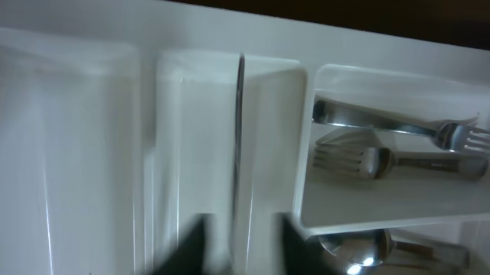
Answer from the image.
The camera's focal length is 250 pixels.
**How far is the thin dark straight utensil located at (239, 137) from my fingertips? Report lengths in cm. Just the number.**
9.2

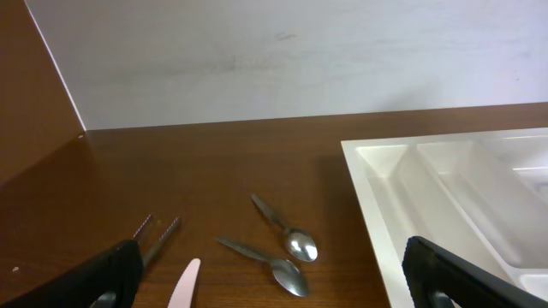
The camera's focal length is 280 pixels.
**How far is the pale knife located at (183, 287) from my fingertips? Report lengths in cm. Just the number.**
22.1

